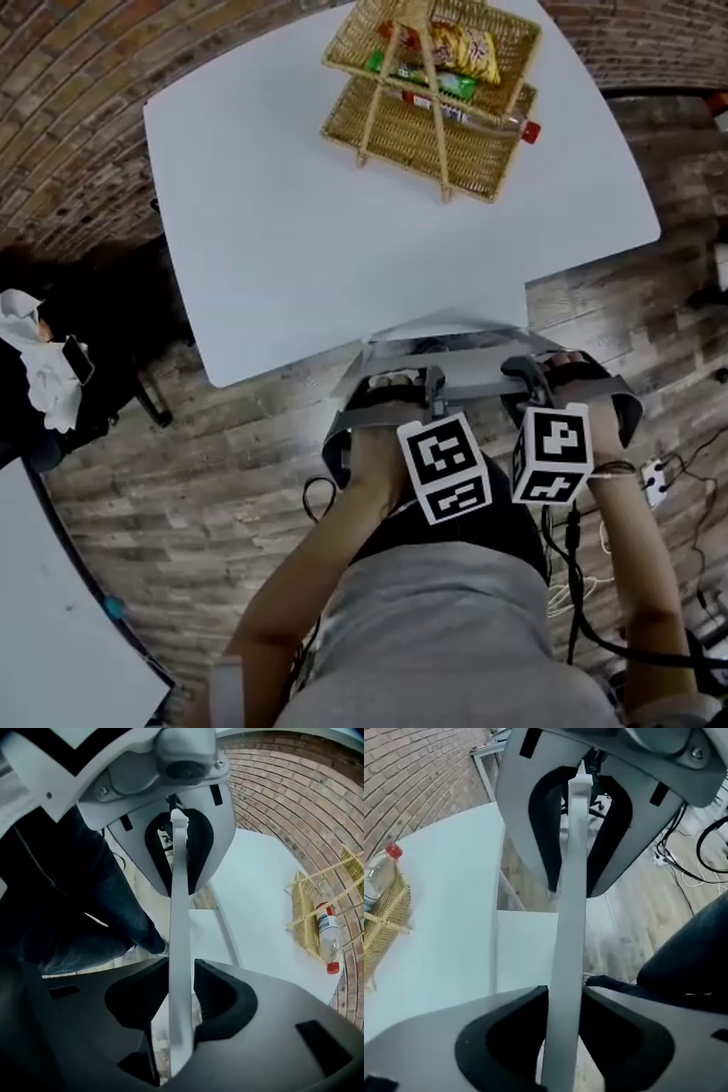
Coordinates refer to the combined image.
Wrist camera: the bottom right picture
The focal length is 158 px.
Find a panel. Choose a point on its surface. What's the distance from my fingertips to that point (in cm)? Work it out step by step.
Where the fingertips would meet: at (572, 982), depth: about 11.0 cm
Panel: at (567, 951), depth: about 9.6 cm
Forward = object depth - fingertip depth = 9.6 - 11.0 = -1.4 cm
Right of the fingertips: about -0.4 cm
Down from the fingertips: about -2.8 cm
Total distance = sqrt(forward^2 + right^2 + down^2) = sqrt((-1.4)^2 + (-0.4)^2 + (-2.8)^2) = 3.2 cm
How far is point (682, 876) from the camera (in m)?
1.07
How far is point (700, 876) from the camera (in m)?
1.07
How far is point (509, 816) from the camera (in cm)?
8.4
